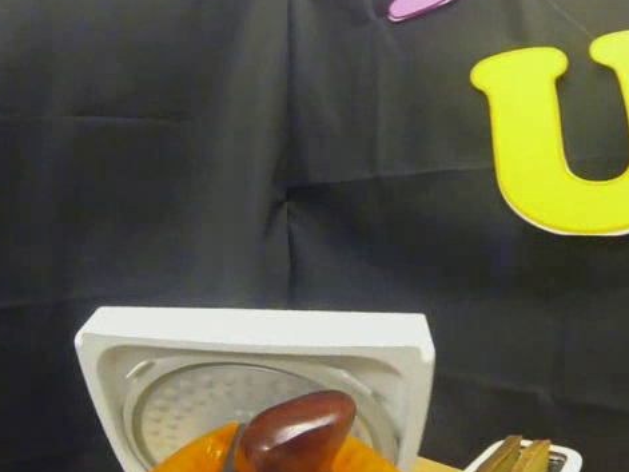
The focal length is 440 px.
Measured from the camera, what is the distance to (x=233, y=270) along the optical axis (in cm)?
85.5

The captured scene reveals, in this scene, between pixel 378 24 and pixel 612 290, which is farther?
pixel 378 24

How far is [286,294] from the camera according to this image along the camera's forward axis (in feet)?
3.013

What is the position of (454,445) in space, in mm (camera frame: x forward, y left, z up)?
(596, -239, -384)

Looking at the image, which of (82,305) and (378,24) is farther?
(378,24)

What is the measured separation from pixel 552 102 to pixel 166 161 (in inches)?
27.06

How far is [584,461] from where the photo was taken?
1.419 ft

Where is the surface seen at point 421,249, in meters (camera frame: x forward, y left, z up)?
(0.681, -0.175, -0.024)

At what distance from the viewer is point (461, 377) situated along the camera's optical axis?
0.608 metres

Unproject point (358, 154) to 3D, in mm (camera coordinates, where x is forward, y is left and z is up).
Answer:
(791, -85, 174)

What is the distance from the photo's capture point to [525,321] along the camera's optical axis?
0.540 meters

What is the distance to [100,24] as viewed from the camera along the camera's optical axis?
718 mm

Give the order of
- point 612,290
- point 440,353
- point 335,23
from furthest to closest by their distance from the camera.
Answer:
point 335,23
point 440,353
point 612,290

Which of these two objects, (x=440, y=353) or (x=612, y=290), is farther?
(x=440, y=353)

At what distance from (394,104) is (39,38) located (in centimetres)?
72.2

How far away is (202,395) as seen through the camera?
0.242 m

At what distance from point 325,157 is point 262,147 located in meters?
0.150

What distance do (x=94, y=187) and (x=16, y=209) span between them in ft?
0.514

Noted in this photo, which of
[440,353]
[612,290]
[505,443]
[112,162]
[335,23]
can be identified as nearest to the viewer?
[505,443]

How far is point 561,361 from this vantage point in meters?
0.493

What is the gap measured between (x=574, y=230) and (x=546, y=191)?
72 millimetres

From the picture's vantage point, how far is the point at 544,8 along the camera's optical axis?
49.3cm

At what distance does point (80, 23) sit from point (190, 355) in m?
0.854
